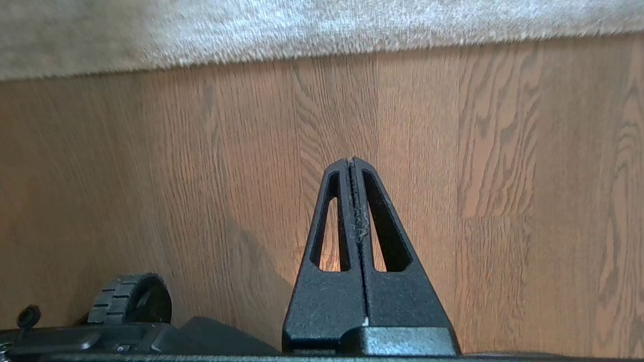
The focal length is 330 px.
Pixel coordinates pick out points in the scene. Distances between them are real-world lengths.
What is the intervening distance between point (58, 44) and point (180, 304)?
1.509 feet

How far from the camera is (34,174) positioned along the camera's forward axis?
21.16 inches

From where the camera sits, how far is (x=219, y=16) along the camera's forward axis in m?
0.468

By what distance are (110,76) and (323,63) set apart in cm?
33.1

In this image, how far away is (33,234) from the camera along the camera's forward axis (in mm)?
561

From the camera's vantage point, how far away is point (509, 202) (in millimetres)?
523

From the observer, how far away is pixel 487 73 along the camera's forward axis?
48.3cm

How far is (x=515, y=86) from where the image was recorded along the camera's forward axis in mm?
486

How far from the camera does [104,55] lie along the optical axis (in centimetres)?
48.2

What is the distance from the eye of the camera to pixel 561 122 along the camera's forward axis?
0.497 meters

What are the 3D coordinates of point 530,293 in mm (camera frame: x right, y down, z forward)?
(359, 187, 555)

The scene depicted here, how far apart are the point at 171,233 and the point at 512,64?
60.9cm

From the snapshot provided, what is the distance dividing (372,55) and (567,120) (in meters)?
0.320

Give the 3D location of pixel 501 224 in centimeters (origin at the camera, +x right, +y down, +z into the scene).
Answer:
(29.4, 6.5, 53.0)

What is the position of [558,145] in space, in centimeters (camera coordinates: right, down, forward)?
(37.2, -6.2, 50.5)

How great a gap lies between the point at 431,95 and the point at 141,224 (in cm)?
52.3

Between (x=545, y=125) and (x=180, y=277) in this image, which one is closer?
(x=545, y=125)

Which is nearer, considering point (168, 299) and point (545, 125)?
point (545, 125)

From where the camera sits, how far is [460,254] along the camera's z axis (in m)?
0.541

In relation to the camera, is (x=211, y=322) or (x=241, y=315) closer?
(x=211, y=322)

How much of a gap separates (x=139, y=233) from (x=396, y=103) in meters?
0.481
